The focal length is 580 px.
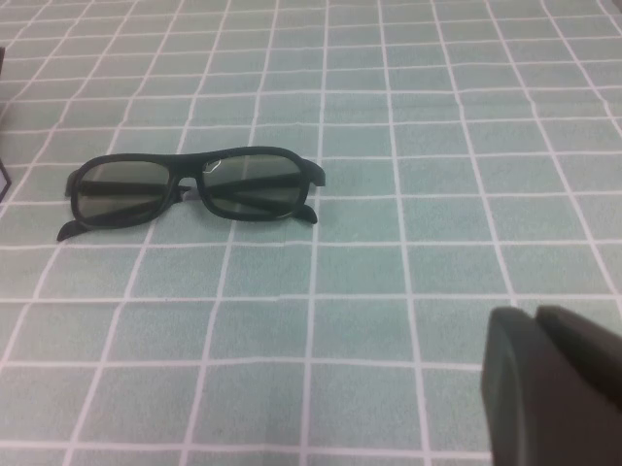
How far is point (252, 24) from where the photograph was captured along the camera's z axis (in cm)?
53.4

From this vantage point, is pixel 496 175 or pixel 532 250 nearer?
pixel 532 250

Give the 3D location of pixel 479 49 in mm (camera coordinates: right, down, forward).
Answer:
(142, -153, 474)

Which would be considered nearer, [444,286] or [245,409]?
[245,409]

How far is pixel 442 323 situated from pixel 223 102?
24.8 cm

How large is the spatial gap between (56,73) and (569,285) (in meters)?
0.419

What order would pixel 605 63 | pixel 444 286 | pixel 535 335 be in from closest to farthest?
pixel 535 335 → pixel 444 286 → pixel 605 63

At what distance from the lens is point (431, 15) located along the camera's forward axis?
1.730 ft

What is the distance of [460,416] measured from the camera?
240 mm

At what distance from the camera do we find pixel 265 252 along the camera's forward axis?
1.037ft

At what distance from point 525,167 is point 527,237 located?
0.208 ft

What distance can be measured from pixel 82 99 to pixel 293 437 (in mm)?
329

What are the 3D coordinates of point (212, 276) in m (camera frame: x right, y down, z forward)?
(-0.047, 0.019, 0.305)

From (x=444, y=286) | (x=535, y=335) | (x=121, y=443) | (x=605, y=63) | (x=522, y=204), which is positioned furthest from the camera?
(x=605, y=63)

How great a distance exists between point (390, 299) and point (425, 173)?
10.5 centimetres

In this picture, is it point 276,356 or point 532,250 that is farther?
point 532,250

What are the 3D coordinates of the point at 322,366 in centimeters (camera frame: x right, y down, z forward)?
(0.9, 5.7, 26.1)

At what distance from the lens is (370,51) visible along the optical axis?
0.481m

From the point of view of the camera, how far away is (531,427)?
0.074 meters

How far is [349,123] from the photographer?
404mm

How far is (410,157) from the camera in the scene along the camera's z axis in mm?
371

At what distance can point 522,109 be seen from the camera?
40.5 cm

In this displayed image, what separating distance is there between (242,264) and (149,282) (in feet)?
0.161
